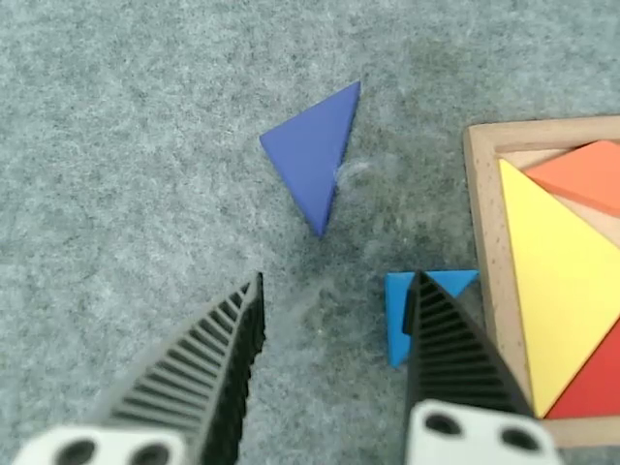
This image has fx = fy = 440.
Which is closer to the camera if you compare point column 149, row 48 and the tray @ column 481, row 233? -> The tray @ column 481, row 233.
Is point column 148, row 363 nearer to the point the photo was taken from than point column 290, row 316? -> Yes.
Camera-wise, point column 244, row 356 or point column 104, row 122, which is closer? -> Point column 244, row 356.
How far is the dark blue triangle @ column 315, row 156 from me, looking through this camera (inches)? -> 6.8 in.
